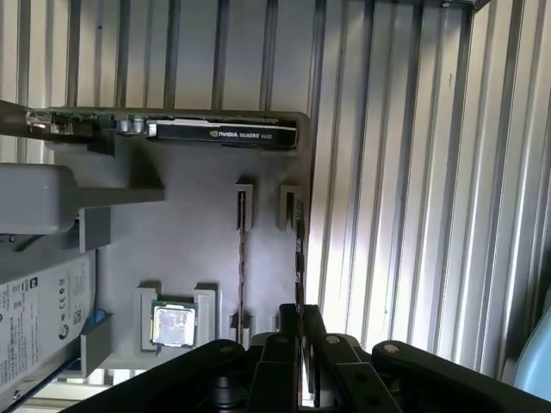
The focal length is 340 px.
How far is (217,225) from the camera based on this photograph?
10.81 inches

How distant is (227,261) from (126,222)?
0.087 meters

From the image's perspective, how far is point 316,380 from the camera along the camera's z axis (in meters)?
0.115

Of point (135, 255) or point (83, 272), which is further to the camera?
point (135, 255)

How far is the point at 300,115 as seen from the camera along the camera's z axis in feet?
0.891

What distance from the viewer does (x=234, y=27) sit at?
0.270m

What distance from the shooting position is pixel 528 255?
28.9 cm

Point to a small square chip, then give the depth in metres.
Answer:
(174, 323), 0.269 metres

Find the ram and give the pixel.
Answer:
[299,259]

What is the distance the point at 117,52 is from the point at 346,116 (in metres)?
0.192

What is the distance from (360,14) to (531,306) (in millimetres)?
288

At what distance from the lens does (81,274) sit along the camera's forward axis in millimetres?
252

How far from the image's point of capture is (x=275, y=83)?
0.898ft

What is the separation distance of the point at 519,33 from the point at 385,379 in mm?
306

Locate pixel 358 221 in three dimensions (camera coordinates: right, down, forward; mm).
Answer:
(69, 9, 283)

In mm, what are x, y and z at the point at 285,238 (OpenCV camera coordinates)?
(8, 23, 276)

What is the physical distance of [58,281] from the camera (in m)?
0.228

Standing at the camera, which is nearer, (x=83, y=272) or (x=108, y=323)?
(x=83, y=272)
